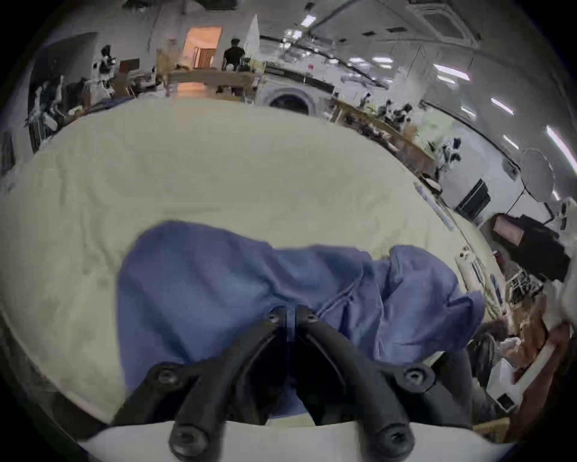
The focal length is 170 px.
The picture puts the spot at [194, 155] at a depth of 249 mm.
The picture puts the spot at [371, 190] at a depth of 372 mm.
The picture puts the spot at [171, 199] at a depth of 174 mm.
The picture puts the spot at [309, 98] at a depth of 1076 mm.
